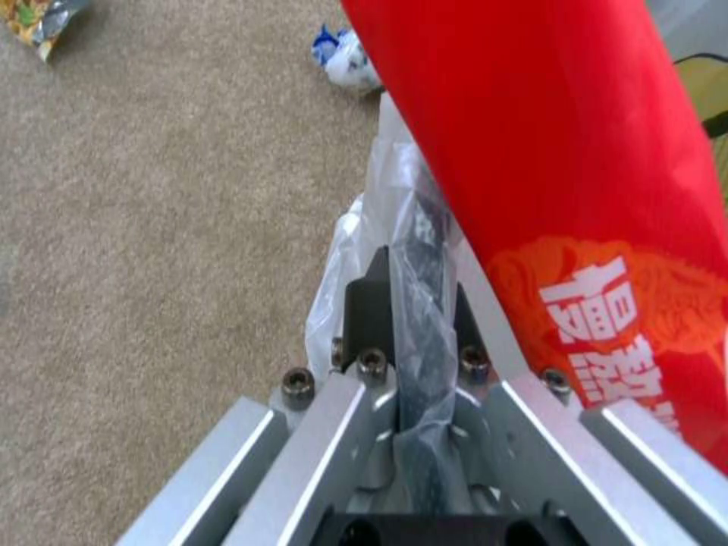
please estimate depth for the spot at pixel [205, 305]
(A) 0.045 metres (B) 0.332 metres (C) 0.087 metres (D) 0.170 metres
(B)

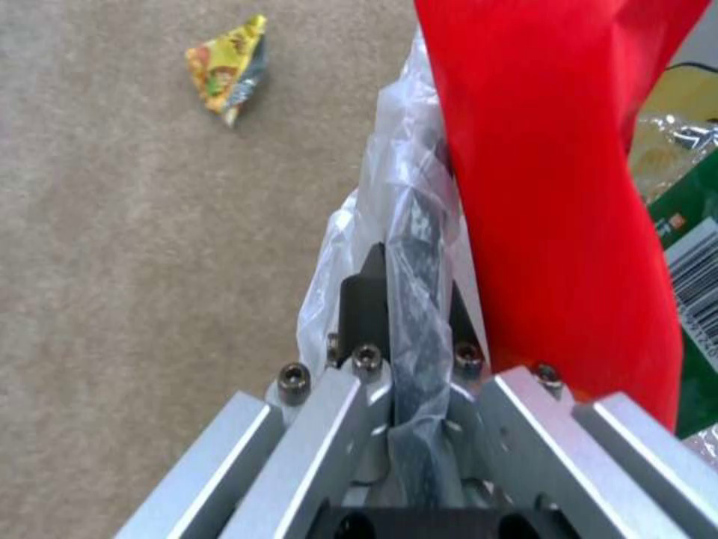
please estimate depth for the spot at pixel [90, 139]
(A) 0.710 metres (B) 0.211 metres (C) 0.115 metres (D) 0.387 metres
(D)

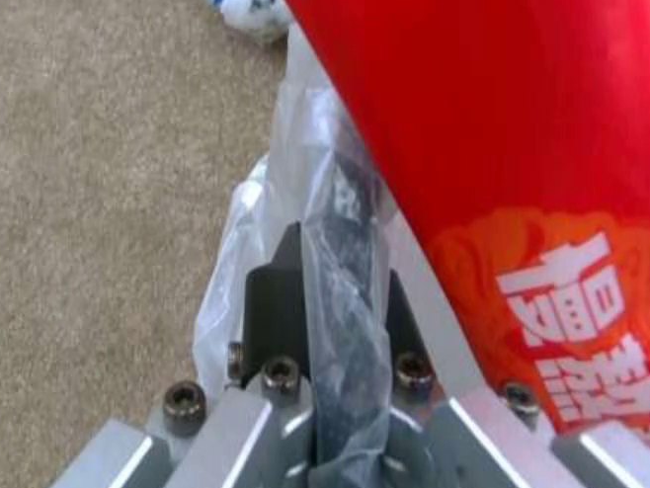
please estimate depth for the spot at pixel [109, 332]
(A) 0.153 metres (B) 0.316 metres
(B)

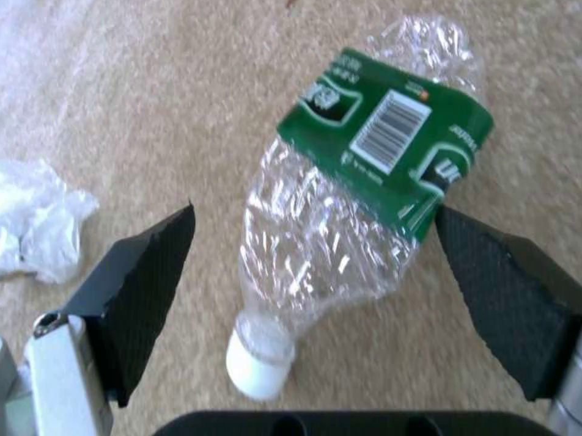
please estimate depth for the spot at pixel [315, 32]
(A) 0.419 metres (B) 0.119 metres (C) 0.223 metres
(C)

